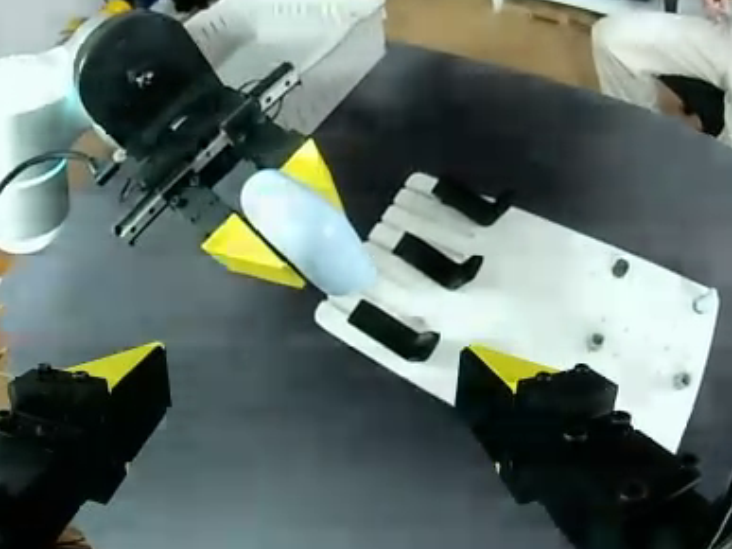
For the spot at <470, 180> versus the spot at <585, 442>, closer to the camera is the spot at <585, 442>.
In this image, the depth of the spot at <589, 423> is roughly 66 mm.
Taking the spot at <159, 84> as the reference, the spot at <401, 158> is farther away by 207 mm.
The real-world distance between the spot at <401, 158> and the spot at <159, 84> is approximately 251 mm.
